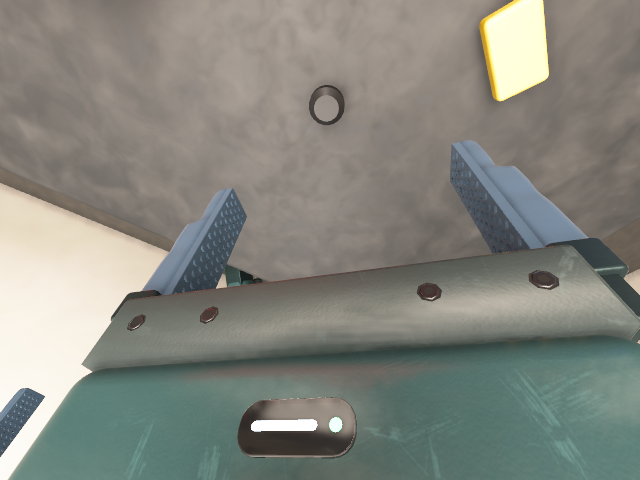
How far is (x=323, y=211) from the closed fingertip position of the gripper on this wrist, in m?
0.252

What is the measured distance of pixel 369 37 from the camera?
0.883 feet

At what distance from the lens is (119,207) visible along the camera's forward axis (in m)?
0.419

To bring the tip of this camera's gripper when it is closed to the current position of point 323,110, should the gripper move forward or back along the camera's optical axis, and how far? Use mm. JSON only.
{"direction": "forward", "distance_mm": 149}

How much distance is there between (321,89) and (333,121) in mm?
33

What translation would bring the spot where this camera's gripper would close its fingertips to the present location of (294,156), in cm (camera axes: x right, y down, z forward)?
(-4.1, -7.3, 20.1)

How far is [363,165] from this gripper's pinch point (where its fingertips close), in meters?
0.217

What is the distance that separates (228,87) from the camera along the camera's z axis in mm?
305

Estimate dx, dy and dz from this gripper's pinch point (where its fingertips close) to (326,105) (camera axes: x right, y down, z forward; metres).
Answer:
(-0.002, -0.110, 0.146)

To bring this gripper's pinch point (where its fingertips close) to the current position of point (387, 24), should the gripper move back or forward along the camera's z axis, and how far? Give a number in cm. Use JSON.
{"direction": "forward", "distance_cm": 11.2}

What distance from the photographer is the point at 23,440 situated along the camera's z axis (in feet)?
2.839

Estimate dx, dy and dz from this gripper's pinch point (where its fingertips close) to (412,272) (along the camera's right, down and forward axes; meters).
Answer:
(0.011, 0.037, -0.086)

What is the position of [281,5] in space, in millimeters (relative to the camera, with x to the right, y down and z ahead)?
(-35, -212, 258)

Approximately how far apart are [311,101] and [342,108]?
0.033 meters

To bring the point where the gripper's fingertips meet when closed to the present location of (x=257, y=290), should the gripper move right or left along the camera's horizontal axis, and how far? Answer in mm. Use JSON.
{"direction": "left", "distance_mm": 25}

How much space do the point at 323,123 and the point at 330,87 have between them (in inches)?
1.40

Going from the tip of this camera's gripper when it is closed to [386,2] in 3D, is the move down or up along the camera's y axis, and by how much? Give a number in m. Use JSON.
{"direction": "up", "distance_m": 0.180}

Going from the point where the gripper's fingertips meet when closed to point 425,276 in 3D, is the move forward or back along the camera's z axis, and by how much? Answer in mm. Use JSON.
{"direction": "back", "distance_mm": 88}

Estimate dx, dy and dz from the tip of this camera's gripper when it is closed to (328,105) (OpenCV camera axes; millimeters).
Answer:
(0, -110, 146)

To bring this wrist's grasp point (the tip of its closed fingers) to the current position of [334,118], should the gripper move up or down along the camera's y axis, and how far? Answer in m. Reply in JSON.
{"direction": "up", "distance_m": 0.100}
